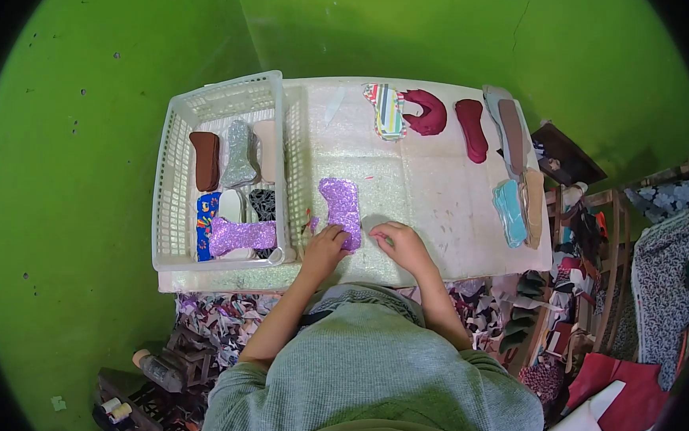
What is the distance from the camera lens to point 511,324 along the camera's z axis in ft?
3.152

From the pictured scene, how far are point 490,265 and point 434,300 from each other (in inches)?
11.77

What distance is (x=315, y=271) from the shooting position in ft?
1.443

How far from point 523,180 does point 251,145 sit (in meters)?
0.776

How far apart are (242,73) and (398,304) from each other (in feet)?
4.155

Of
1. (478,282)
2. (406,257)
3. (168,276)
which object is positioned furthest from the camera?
(478,282)

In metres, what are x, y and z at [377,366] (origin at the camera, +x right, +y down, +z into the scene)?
(0.033, 0.151, 0.210)

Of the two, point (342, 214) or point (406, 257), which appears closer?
point (406, 257)

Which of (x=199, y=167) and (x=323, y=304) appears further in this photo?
(x=199, y=167)

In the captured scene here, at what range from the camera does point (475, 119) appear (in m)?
0.597

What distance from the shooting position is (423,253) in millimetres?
416

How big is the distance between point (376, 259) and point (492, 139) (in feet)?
1.684

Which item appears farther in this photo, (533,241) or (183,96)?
(533,241)

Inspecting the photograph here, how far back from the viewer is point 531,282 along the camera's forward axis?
0.994 m

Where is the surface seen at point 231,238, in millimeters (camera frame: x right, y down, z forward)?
(-256, 51, 509)

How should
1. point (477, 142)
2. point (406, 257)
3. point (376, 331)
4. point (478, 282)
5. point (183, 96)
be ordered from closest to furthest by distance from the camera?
point (376, 331) → point (406, 257) → point (183, 96) → point (477, 142) → point (478, 282)

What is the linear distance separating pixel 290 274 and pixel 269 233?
0.348ft

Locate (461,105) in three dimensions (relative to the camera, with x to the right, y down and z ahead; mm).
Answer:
(346, -329, 613)

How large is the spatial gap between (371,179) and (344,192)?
0.256 feet

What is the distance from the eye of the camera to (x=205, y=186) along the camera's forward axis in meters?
0.523

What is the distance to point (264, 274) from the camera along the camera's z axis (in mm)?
541

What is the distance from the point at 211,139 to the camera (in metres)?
0.537

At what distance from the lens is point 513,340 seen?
3.082 feet
